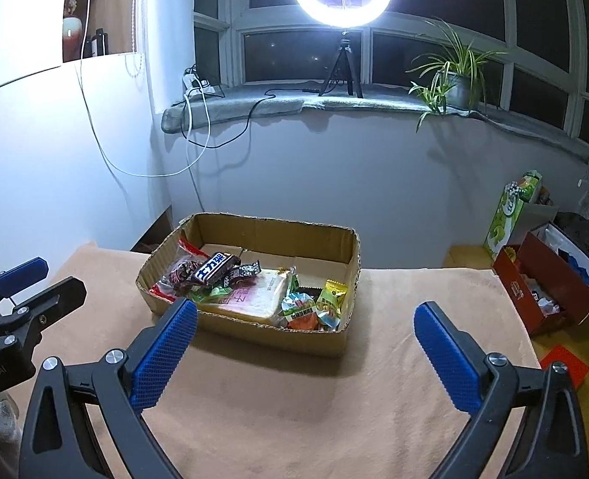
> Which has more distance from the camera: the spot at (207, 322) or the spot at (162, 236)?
Comparing the spot at (162, 236) with the spot at (207, 322), the object at greater depth is the spot at (162, 236).
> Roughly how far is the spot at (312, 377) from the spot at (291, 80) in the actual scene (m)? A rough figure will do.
The real-world distance between the spot at (312, 377) and the spot at (291, 80) is approximately 1.42 m.
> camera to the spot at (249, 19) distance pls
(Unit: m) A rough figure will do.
The spot at (249, 19) has a depth from the camera of 1.01 m.
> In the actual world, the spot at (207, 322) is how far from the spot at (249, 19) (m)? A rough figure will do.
Measured point to point, the spot at (207, 322) and the spot at (249, 19) are 1.45 m apart.
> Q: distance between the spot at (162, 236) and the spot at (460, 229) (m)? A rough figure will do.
Measured in 3D, the distance from the spot at (162, 236) to the spot at (460, 229) is 1.05 m.
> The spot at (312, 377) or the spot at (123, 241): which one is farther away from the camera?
Looking at the spot at (312, 377) and the spot at (123, 241), the one further back is the spot at (123, 241).
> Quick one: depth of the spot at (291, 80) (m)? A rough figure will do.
The distance between the lens and the spot at (291, 80) is 1.25 m.
